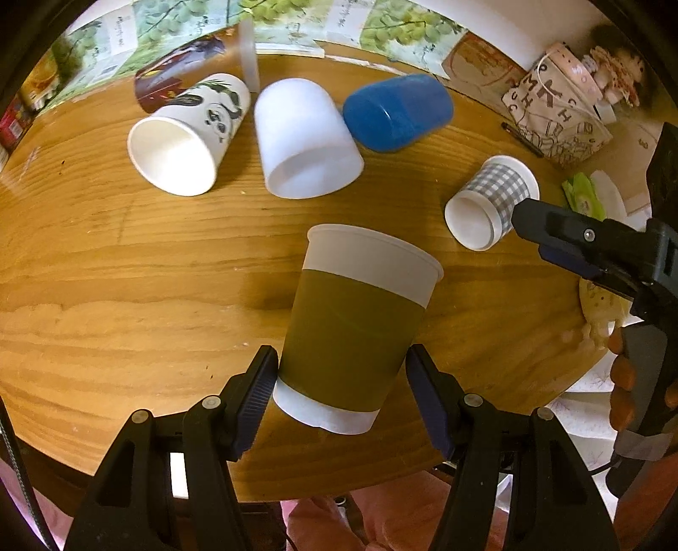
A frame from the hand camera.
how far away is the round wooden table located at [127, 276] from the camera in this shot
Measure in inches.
~5.6 in.

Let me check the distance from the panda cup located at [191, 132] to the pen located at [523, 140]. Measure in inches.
~19.3 in.

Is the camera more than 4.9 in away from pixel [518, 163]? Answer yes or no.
Yes.

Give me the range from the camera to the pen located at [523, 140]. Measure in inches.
~12.7 in.

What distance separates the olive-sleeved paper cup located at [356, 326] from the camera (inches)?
~3.9 in.

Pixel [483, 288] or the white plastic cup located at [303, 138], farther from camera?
Pixel [483, 288].

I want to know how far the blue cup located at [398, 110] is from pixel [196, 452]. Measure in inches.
~9.4 in.

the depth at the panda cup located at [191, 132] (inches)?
~4.3 in.

